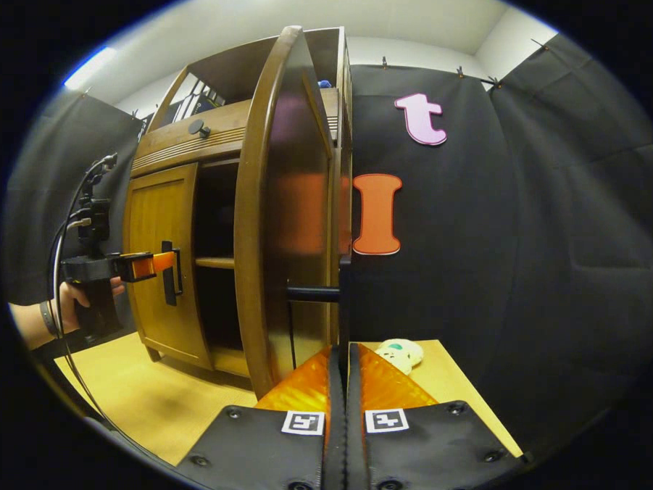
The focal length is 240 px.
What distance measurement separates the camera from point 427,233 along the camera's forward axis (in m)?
0.506

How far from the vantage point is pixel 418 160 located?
0.498m

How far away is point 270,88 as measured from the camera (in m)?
0.100

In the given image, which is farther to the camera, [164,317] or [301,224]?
[164,317]

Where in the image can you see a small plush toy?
(398, 356)

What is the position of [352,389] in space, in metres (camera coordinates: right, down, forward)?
(0.010, 0.066, 0.077)

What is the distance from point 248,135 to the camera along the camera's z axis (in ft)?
0.334

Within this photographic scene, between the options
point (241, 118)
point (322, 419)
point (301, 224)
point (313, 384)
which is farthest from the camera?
point (241, 118)

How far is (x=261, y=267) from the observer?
0.104 meters

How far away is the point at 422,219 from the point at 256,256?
483 mm

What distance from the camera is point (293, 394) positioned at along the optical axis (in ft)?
0.254

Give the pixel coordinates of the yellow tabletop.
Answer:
[164, 401]

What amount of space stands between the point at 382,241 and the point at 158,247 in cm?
44.5

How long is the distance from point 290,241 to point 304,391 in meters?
0.093

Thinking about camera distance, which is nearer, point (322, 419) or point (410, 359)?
point (322, 419)

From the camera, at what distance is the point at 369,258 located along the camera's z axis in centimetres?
51.9

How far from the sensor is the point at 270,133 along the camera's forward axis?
0.339ft

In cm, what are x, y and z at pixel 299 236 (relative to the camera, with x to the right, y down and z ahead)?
(-1.8, -0.6, 15.3)

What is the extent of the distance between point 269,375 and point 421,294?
48.7 centimetres
